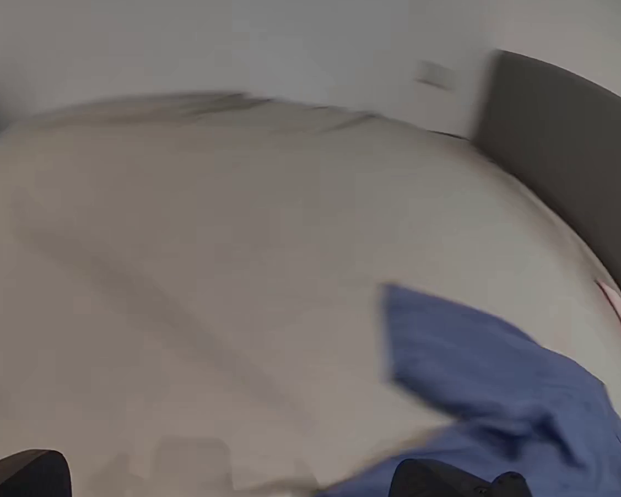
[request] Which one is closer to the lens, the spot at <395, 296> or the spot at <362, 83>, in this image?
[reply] The spot at <395, 296> sits closer.
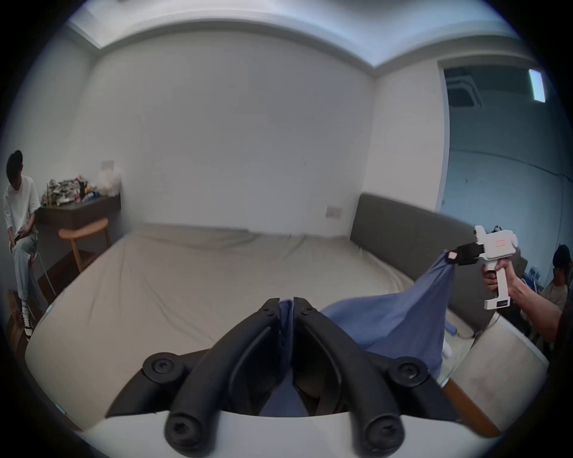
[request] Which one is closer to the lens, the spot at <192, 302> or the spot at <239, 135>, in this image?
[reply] The spot at <192, 302> sits closer.
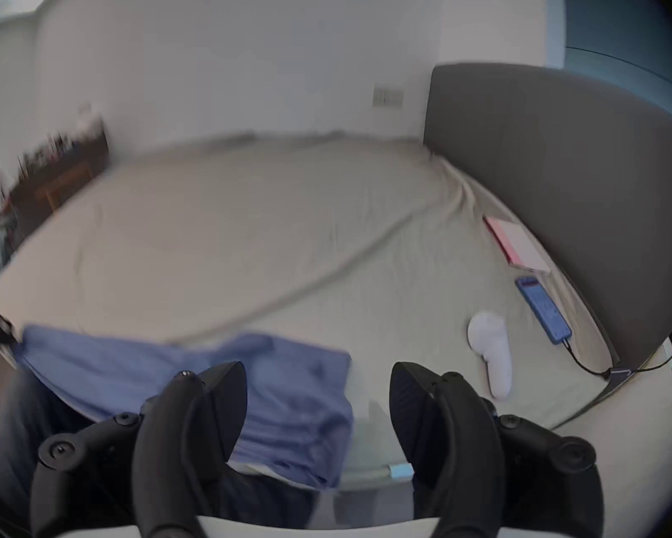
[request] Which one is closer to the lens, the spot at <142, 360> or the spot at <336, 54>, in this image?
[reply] The spot at <142, 360> sits closer.
